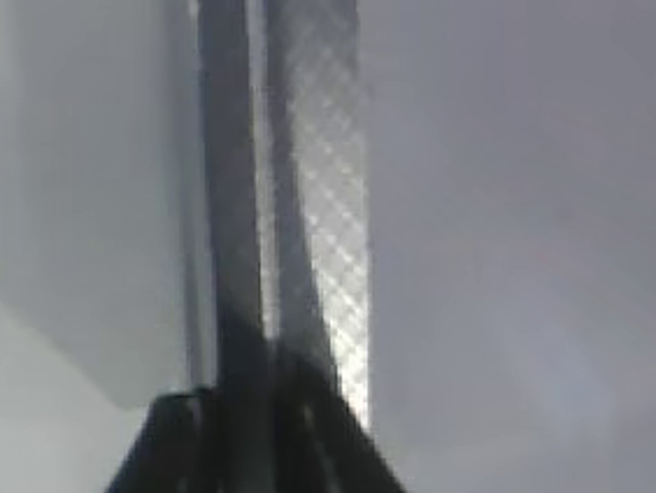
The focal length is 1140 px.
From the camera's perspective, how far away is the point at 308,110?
0.354 ft

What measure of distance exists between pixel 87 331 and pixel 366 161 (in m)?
0.032

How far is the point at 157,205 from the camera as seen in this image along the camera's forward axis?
0.357 ft

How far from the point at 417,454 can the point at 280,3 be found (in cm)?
5.2

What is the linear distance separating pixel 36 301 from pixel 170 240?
1.4 centimetres

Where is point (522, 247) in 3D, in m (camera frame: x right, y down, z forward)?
(0.020, 0.000, 0.119)

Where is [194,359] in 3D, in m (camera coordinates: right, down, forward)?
(-0.014, 0.012, 0.117)

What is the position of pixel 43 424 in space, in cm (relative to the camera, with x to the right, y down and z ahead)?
(-2.9, 1.8, 11.4)

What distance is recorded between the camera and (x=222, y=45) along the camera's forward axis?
10.3 cm

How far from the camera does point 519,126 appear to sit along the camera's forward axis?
11.3 cm

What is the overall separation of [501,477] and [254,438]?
2.8cm

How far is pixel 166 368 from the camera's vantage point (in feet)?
0.384

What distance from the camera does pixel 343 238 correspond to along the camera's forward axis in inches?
4.50

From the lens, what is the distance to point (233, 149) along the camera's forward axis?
4.25 inches

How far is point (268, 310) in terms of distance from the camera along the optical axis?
0.116m

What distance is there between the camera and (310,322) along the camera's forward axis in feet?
0.386

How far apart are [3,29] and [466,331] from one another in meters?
0.056
